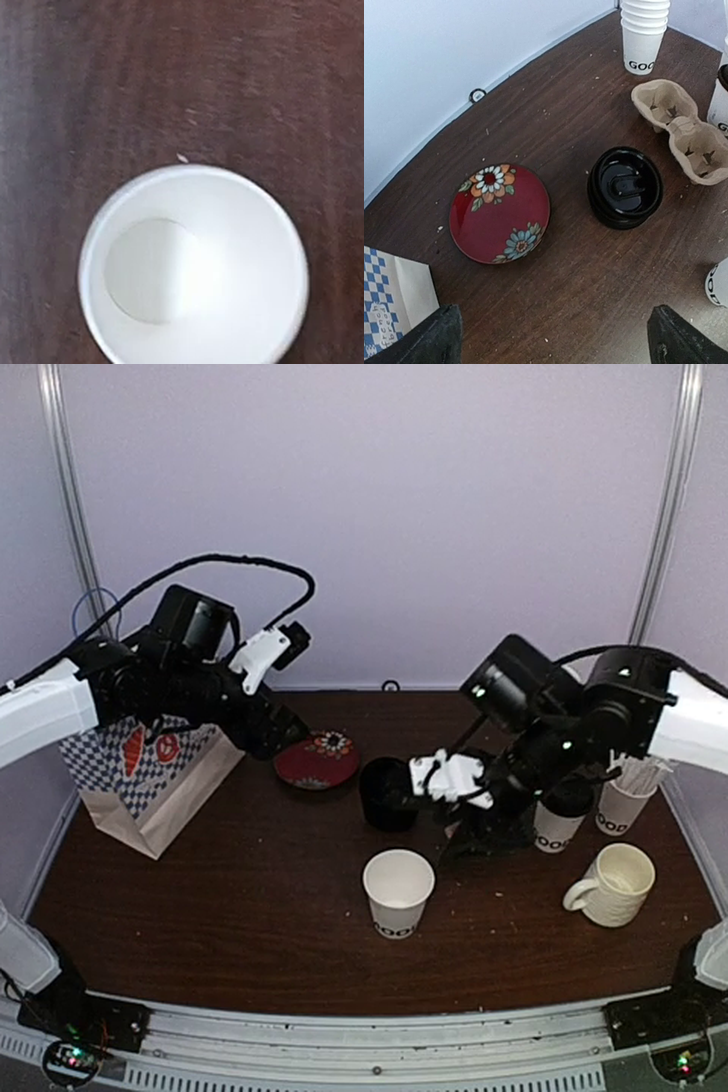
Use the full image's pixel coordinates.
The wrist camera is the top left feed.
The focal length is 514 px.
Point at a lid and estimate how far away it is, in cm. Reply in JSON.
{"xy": [192, 278], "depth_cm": 29.6}
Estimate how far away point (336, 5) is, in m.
0.335
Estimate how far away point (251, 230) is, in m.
0.211
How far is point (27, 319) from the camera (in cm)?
28.8
